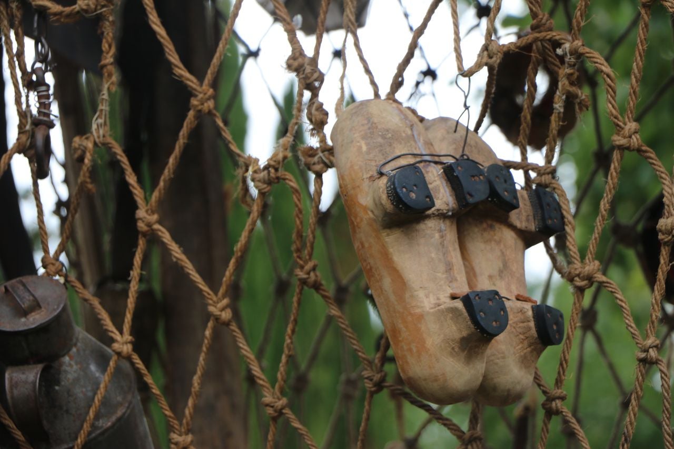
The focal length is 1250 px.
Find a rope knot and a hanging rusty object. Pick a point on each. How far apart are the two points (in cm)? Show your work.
Rope knot: at (305, 70), depth ≈ 114.2 cm
Hanging rusty object: at (42, 99), depth ≈ 117.4 cm
Offset in the image plane ≈ 25.0 cm
Depth offset = 117.4 - 114.2 = 3.2 cm
Straight-line distance = sqrt(offset in the image plane^2 + depth offset^2) = sqrt(25.0^2 + 3.2^2) = 25.2 cm
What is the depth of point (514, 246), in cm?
107.7
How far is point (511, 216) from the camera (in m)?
1.07
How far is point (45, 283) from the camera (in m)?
1.13
